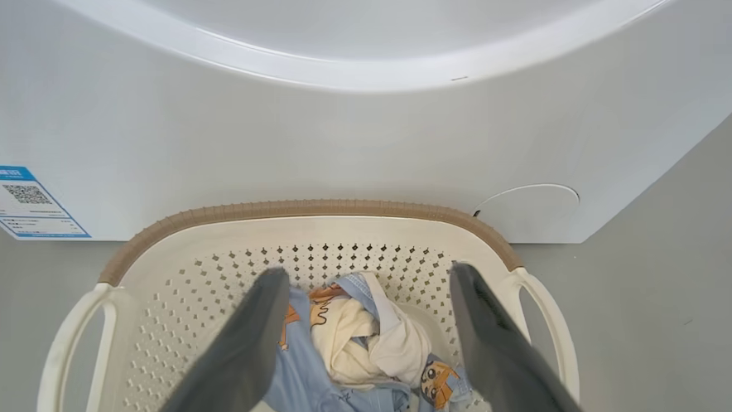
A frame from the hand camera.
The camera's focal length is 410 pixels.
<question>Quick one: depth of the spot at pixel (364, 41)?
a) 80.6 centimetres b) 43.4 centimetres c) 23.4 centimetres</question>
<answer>c</answer>
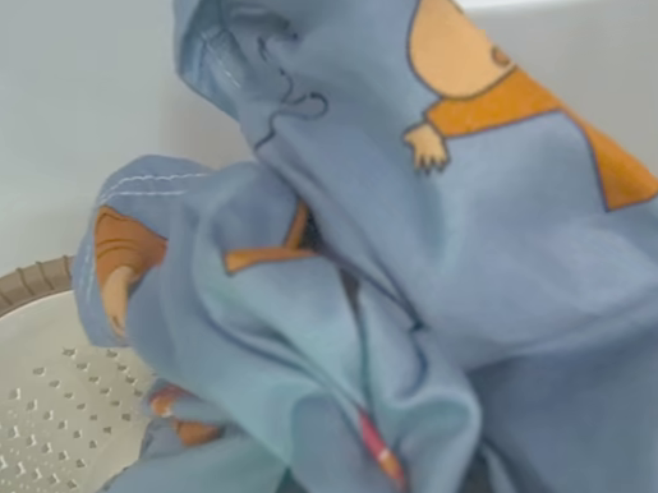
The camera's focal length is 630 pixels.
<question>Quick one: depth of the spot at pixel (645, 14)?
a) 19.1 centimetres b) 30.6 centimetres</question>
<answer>a</answer>
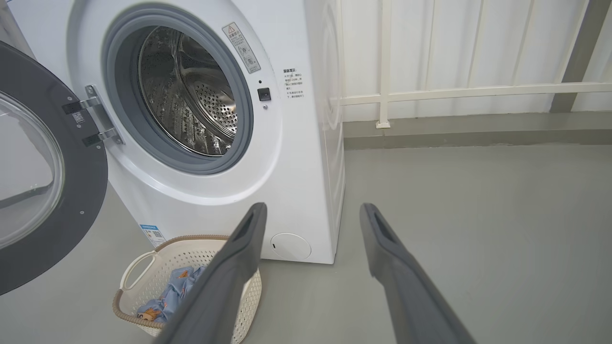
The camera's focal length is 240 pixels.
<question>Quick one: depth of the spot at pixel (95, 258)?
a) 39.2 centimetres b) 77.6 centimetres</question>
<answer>b</answer>
